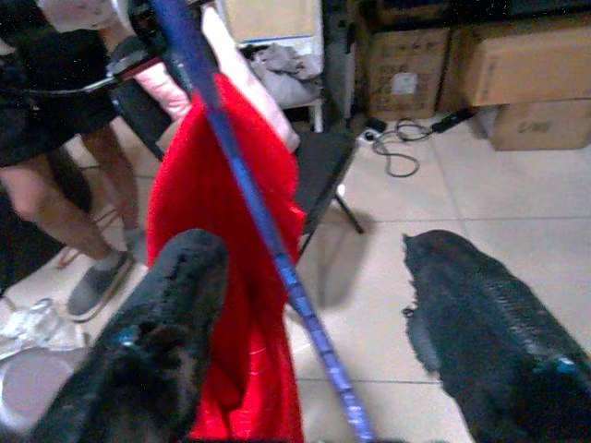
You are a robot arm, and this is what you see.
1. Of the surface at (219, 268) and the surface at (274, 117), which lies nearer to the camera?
The surface at (219, 268), by the look of it.
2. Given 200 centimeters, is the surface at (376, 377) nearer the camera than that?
Yep
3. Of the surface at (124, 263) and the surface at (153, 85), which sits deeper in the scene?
That's the surface at (124, 263).
